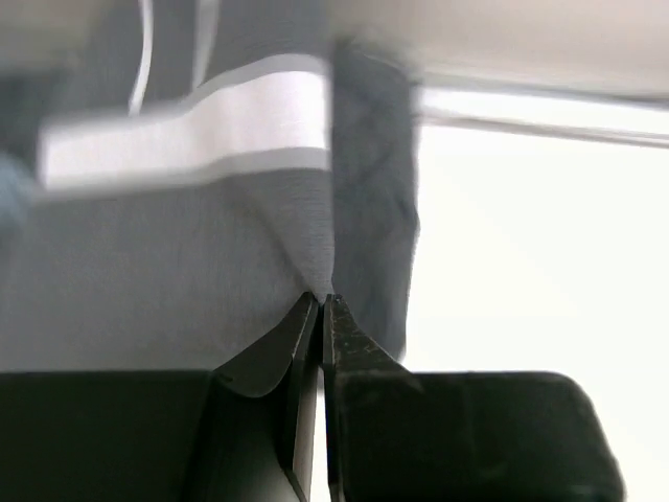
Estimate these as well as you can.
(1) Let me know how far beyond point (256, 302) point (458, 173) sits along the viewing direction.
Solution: 5.6 cm.
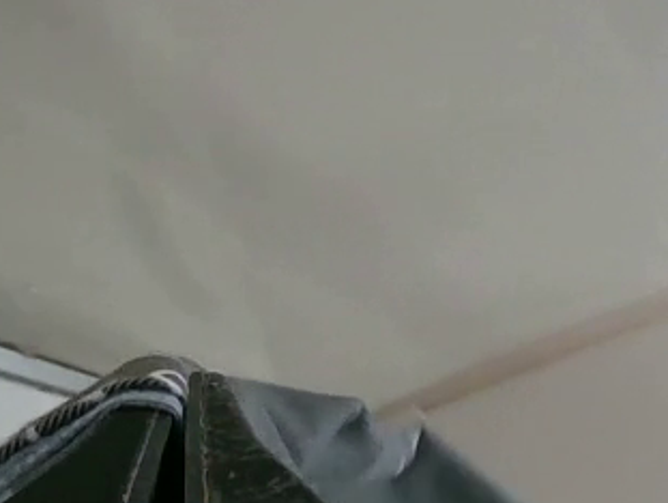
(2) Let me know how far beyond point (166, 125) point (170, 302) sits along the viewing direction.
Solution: 19.1 cm.
